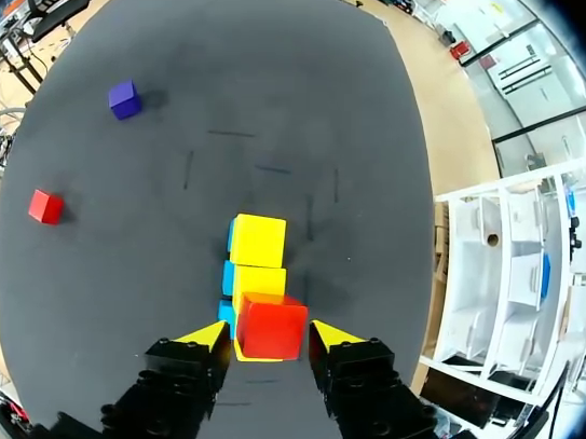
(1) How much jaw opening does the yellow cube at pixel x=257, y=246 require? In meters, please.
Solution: 0.031
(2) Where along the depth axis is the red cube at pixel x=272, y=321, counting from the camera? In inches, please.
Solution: 4.1
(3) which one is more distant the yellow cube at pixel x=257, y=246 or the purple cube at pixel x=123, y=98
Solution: purple cube
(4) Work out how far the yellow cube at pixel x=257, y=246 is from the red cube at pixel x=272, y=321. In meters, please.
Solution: 0.048
